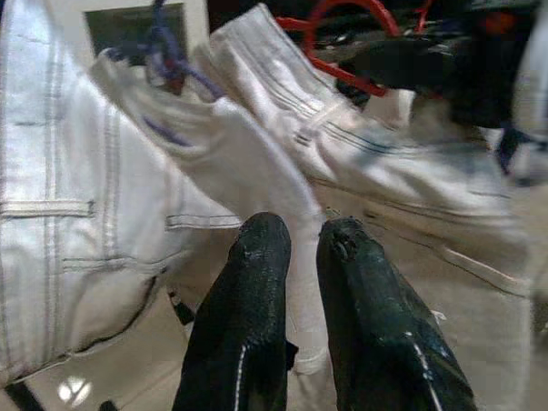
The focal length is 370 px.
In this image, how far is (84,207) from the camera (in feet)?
0.71

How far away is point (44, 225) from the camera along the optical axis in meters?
0.21

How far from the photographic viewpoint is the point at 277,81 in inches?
10.59

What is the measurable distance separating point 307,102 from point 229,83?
0.209 ft

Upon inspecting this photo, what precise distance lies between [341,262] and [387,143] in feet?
0.60

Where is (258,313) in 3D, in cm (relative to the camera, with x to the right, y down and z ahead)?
(-0.3, 1.8, 6.3)

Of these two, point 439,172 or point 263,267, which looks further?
point 439,172

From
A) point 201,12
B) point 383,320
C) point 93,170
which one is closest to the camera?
point 383,320

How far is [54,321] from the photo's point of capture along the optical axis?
226mm

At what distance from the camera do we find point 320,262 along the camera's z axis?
0.09 m

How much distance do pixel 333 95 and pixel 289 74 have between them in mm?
36

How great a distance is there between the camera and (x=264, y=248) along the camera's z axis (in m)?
0.08

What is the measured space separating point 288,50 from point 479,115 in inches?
5.42

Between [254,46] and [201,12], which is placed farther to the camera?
[201,12]

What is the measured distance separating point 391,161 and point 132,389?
3.038 feet

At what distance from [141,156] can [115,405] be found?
881 millimetres

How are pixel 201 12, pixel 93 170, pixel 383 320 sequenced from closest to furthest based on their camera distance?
pixel 383 320
pixel 93 170
pixel 201 12

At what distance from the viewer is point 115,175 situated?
218mm

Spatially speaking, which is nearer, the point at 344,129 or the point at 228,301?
the point at 228,301

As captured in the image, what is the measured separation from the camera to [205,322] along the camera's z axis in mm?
65

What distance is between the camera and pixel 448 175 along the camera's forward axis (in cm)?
21.9

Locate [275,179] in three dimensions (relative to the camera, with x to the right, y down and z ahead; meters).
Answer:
(0.002, -0.017, 0.244)

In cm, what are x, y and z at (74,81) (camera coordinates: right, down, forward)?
(-11.5, -7.2, 21.2)
